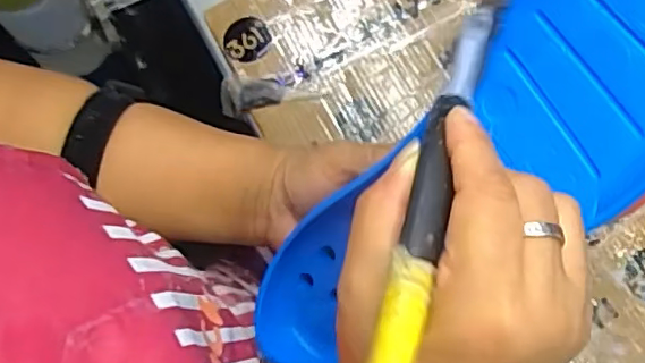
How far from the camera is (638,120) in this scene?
0.24 metres

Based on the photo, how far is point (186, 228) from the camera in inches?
14.56

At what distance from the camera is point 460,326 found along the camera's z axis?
0.17 meters

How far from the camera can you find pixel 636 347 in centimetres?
36.7

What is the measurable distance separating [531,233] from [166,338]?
0.14 m

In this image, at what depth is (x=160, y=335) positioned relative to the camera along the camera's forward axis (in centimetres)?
25.1

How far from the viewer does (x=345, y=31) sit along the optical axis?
47.1 centimetres

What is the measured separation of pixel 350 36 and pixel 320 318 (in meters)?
0.22

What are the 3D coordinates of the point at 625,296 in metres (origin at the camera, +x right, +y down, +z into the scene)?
(0.187, 0.071, 0.377)

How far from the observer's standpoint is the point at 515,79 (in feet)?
0.90

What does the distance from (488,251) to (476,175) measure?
26 millimetres

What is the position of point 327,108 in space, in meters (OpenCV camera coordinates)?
(0.006, -0.050, 0.456)

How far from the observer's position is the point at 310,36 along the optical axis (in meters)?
0.47

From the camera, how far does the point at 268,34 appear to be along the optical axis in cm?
47.5

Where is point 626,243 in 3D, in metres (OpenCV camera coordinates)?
(0.191, 0.039, 0.385)
